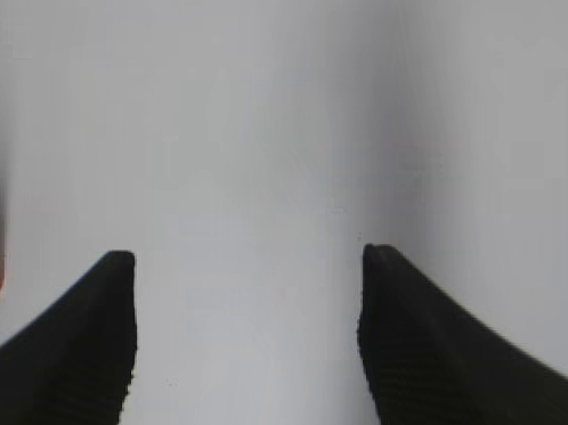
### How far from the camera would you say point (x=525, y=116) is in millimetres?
411 mm

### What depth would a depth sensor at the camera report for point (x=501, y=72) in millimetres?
411 mm

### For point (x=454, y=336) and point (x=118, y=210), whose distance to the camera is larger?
point (x=118, y=210)

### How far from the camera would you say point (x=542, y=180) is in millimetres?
410 mm

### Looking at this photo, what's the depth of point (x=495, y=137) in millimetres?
411 mm

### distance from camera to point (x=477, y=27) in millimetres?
412 mm

